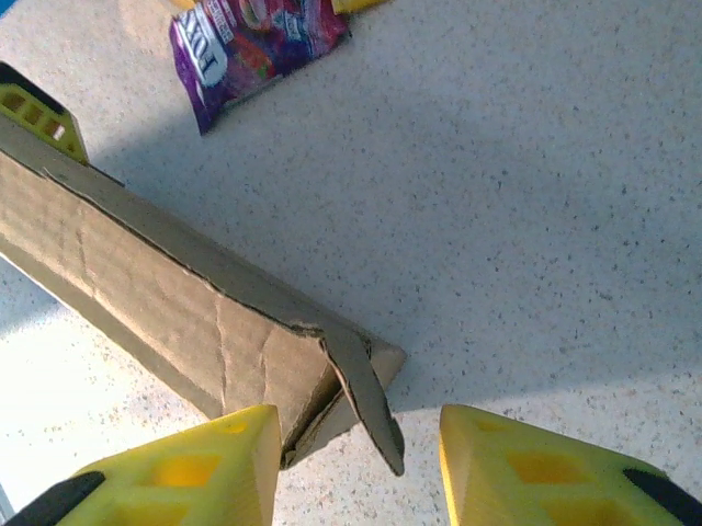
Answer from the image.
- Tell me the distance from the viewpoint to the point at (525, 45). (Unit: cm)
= 33.3
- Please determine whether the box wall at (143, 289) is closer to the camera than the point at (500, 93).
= yes
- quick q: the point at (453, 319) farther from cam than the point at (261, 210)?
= no
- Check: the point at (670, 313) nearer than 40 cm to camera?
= yes
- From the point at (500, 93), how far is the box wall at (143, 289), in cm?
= 29.0
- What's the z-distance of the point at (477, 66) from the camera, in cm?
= 33.9
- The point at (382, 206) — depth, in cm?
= 32.7
